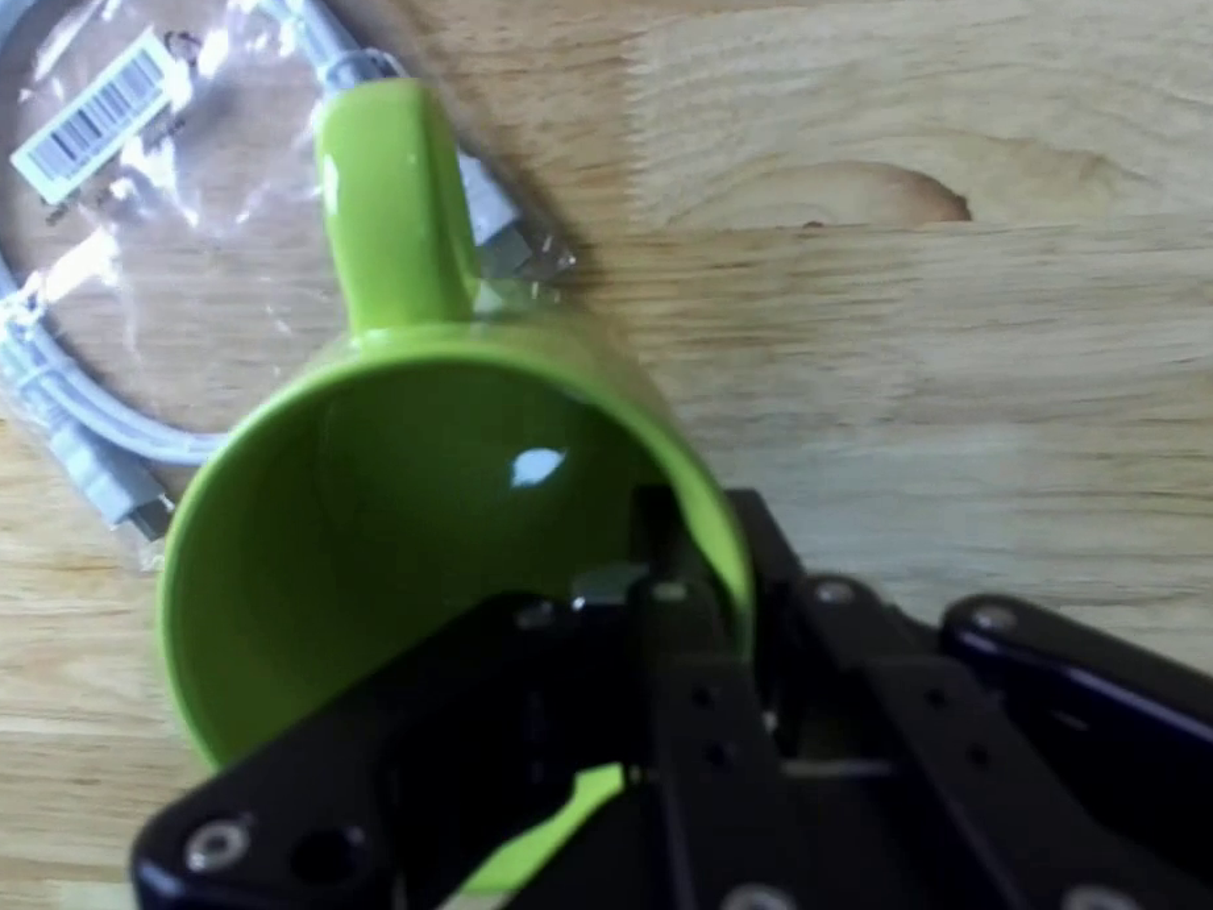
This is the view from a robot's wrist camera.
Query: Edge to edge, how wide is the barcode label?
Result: About 0.6 inches across.
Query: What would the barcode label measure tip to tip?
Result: I'd say 1.9 inches.
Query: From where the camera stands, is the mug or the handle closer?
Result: Pretty sure it's the handle.
